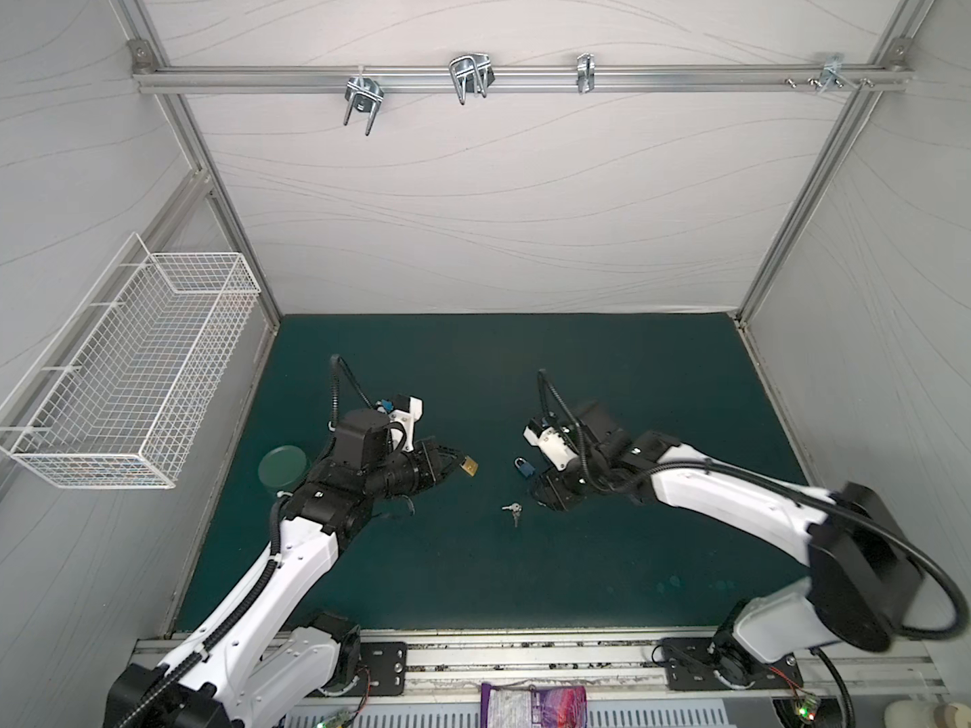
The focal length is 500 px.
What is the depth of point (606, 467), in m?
0.655
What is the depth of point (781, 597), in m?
0.579
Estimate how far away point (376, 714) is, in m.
0.717
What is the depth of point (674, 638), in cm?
77.6
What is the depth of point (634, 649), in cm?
78.9
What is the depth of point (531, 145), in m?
0.937
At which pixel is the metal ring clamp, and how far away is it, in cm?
(586, 80), 79.7 cm
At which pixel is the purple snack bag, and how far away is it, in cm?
(519, 726), 68.8 cm
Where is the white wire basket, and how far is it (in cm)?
(122, 396), 69.8 cm
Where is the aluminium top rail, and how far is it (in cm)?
(151, 80), 78.9 cm
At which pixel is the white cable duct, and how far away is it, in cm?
(301, 724), 70.9 cm
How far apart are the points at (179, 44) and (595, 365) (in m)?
0.970
